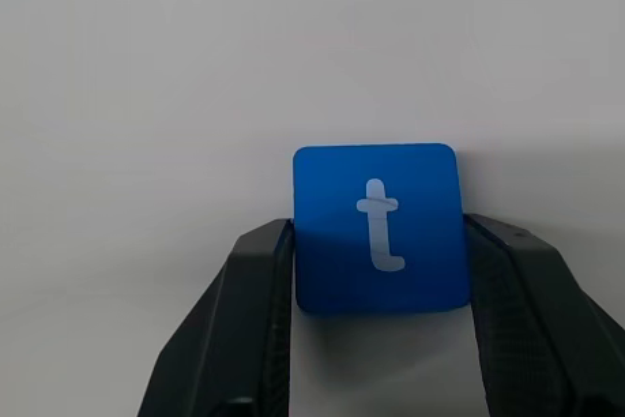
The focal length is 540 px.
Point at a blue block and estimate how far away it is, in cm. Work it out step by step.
Pixel: (377, 206)
Opposite edges: (296, 231), (463, 227)
Apparent span = √((463 − 296)² + (231 − 227)²) = 167 px
True span ≈ 3.0 cm
Distance = focal length × true span ÷ apparent span = 540 × 3.0 ÷ 167 = 9.7 cm
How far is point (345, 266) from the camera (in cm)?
9.5
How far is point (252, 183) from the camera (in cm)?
12.1
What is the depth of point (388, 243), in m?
0.096
